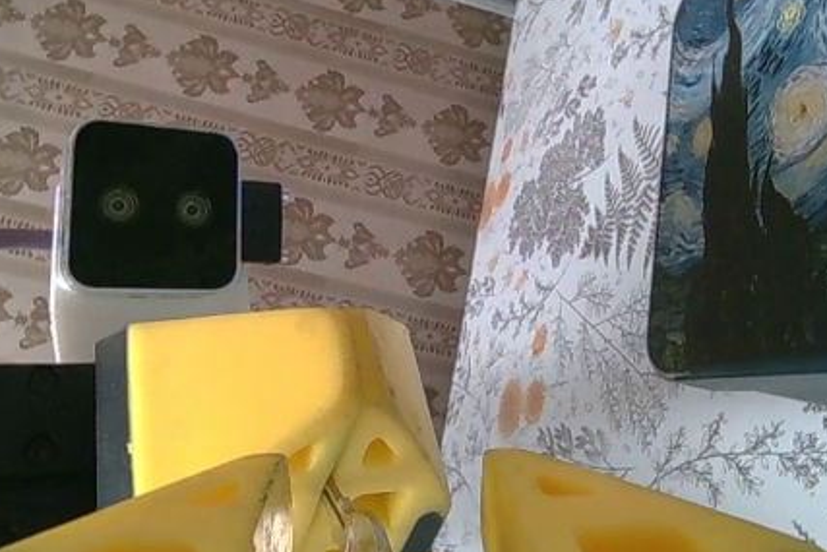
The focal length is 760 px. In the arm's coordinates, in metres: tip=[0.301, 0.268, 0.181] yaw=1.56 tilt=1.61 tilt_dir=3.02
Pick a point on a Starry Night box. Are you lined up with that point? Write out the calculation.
Starry Night box: pixel (822, 274)
Where the gripper would land if lowered straight down: right of the picture
Gap right in the picture ≈ 0.024 m, ignoring height (the point only appears left of the landing spot because of the viewpoint)
Gap up in the picture ≈ 0.066 m
Picture right, in the arm's axes = (cos(yaw), sin(yaw)) = (cos(1.56), sin(1.56)) = (0.011, 1.000)
Picture up, in the arm's axes = (-sin(yaw), cos(yaw)) = (-1.000, 0.011)
Move = gap right × picture right + gap up × picture up = 0.024 × (0.011, 1.000) + 0.066 × (-1.000, 0.011) = (-0.066, 0.025) m
New position = tip + move = (0.301, 0.268) + (-0.066, 0.025) = (0.235, 0.293) m
Length of the move = √((-0.066)² + 0.025²) = 0.071 m
Lined up (within 0.02 m)? 0.071 ≥ 0.02, so no
